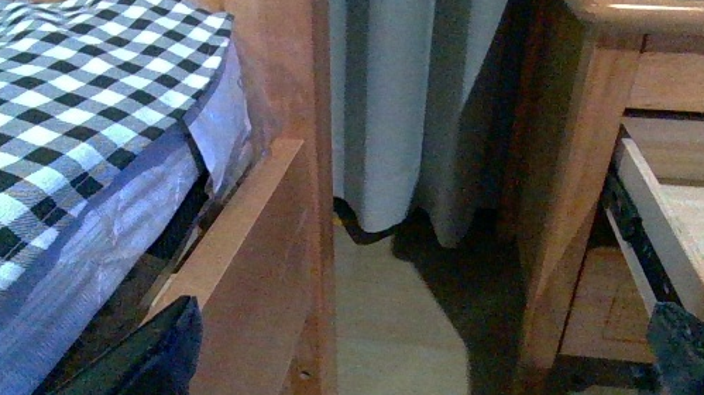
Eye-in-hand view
Measured at the fingertips, my distance to the checked cover at column 48, row 126 is 19.6cm.
The separation between the fingertips and the nightstand at column 586, row 69 measures 39.4cm.
